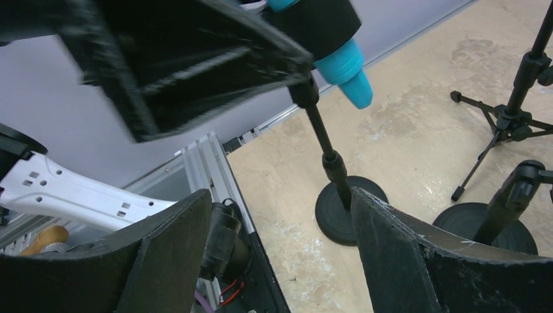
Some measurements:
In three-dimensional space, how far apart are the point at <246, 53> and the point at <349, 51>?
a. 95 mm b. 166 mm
a

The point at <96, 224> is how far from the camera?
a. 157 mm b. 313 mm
b

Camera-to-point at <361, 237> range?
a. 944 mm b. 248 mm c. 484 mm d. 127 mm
d

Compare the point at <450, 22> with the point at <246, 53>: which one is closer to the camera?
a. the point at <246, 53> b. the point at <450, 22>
a

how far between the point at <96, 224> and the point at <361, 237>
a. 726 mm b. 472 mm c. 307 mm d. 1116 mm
c

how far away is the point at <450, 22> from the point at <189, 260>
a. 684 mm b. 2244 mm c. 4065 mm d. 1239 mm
a

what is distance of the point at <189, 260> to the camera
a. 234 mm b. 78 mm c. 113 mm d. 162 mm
c

